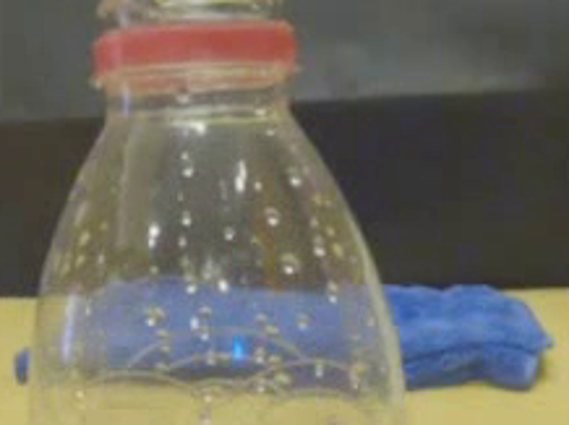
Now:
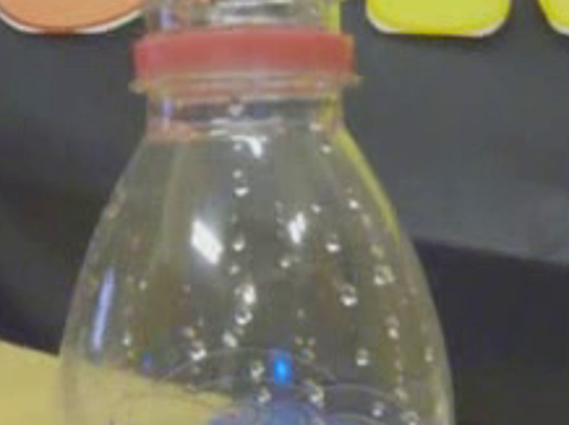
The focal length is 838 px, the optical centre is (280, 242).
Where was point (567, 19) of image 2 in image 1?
out of view
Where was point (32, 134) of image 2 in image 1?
out of view
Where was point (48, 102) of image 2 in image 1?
out of view
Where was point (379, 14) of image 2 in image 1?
out of view
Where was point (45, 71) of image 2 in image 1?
out of view
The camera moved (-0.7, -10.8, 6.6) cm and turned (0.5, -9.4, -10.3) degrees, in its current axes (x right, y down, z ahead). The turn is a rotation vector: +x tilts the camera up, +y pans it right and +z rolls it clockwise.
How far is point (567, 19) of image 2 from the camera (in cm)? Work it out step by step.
Match in image 1: out of view, so can't triangulate
Depth: about 52.8 cm
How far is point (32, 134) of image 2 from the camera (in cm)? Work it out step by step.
Match in image 1: out of view, so can't triangulate
Depth: about 77.1 cm
